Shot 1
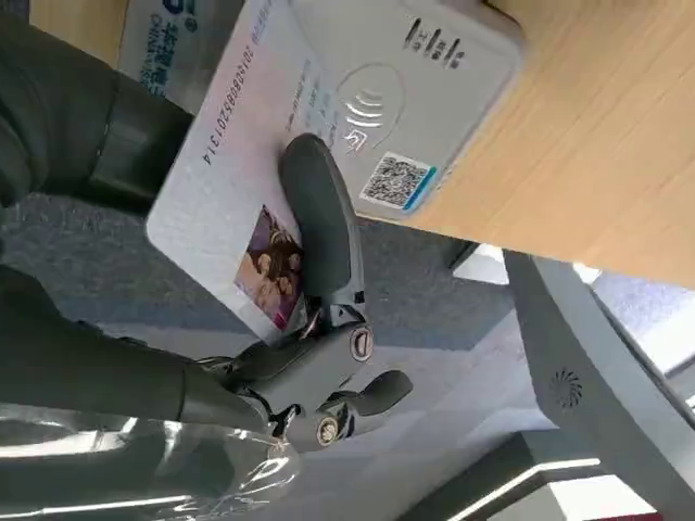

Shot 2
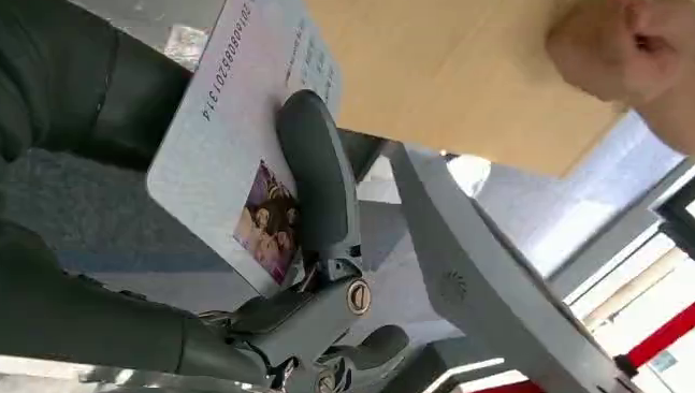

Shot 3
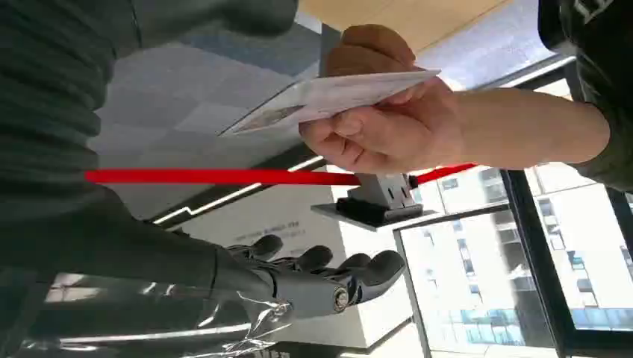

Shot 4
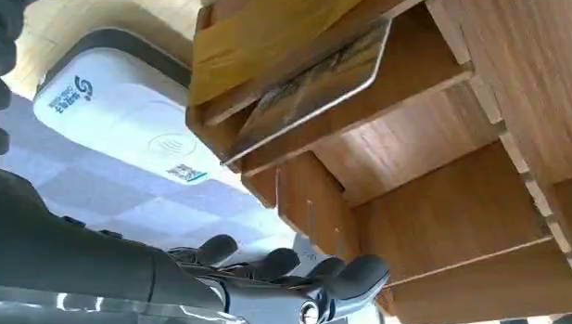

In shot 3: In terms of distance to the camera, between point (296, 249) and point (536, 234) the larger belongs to point (296, 249).
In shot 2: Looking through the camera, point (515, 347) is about 111 cm away.
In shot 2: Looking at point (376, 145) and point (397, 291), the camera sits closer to point (376, 145).
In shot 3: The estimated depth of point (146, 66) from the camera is 158 cm.
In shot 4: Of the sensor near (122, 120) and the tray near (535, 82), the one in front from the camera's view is the tray.
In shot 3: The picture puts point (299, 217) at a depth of 325 cm.
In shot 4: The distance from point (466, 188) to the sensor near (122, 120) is 19 cm.
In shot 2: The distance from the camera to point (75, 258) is 127 cm.
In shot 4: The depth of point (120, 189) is 207 cm.
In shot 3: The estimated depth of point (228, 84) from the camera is 191 cm.
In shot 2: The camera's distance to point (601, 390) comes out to 100 cm.
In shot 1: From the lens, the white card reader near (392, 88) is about 15 cm away.
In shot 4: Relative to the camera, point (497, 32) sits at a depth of 15 cm.
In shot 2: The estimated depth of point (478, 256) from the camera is 124 cm.
